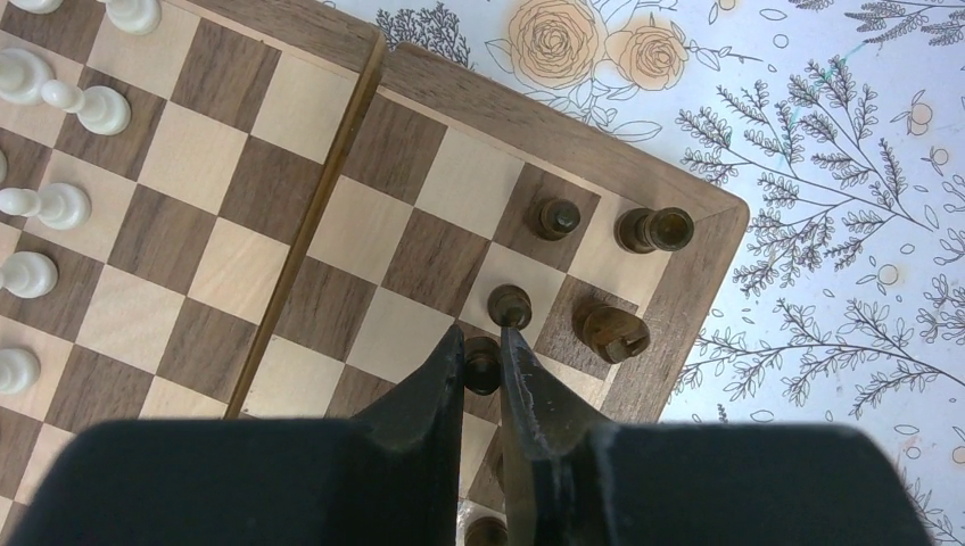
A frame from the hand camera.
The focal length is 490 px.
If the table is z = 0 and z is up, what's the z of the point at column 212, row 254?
26 millimeters
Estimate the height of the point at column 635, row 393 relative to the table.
25 millimeters
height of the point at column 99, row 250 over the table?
26 millimeters
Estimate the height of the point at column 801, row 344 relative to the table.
0 millimeters
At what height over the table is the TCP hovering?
55 millimeters
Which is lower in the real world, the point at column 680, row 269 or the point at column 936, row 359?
the point at column 936, row 359
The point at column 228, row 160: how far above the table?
26 millimeters
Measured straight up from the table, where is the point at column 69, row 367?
26 millimeters
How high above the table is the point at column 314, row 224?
26 millimeters
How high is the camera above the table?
203 millimeters
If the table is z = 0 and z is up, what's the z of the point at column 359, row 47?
27 millimeters
